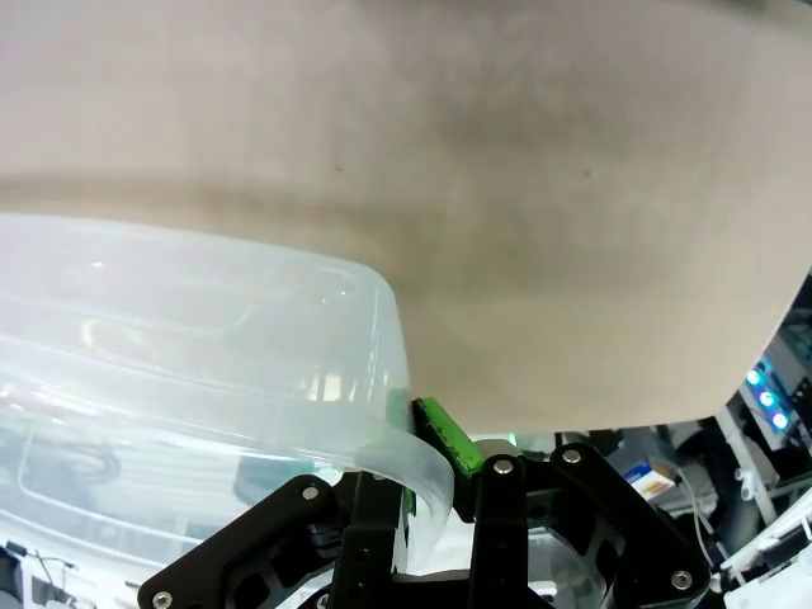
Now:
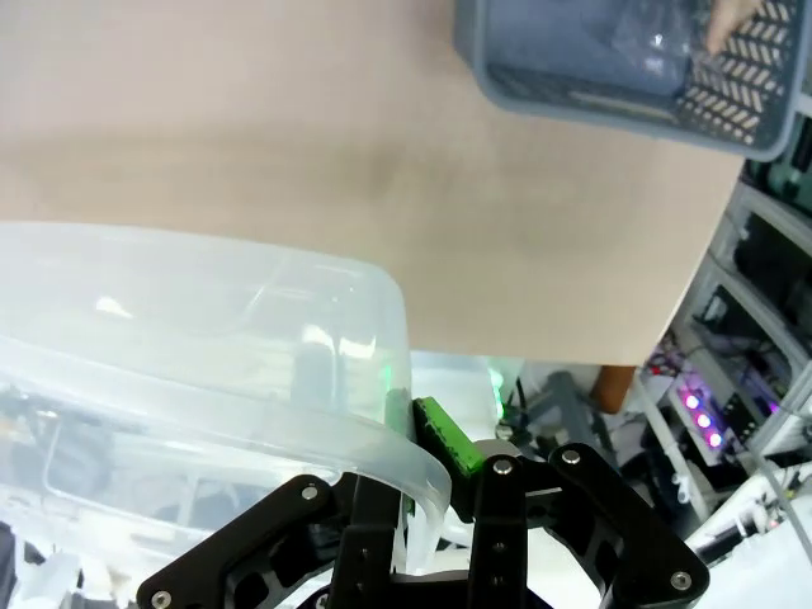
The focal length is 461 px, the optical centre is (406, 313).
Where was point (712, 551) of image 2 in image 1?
[775, 555]
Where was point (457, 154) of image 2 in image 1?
[340, 103]
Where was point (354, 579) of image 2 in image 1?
on the gripper
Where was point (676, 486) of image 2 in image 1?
[739, 482]
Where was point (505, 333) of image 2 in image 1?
[502, 405]
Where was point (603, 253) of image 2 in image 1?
[668, 266]
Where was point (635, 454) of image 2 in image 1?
[692, 434]
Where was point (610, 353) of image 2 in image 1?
[676, 410]
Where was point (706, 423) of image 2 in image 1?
[768, 401]
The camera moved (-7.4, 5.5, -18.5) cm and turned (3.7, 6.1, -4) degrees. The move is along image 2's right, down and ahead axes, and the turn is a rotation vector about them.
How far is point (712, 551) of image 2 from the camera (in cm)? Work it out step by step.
Match in image 1: (775, 555)
Lens distortion: too large to triangulate
Depth by eye ~ 119.4 cm
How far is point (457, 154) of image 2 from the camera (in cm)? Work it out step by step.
Match in image 1: (340, 103)
Lens distortion: too large to triangulate
Depth by eye ~ 34.0 cm
